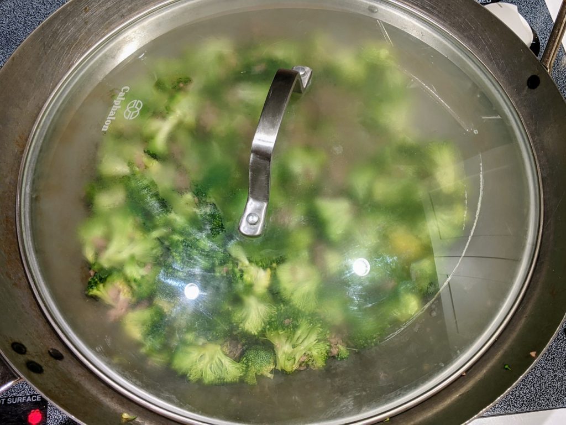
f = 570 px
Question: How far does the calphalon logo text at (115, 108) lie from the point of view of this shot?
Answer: The calphalon logo text at (115, 108) sits about 13.5 in away.

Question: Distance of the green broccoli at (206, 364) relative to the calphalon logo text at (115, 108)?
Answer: Just about 6.4 in.

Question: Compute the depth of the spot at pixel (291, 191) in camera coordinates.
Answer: Maybe 12.6 in.

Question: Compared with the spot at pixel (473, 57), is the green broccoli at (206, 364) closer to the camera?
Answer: Yes.

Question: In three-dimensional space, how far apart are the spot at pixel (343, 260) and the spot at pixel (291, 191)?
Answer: roughly 1.9 in

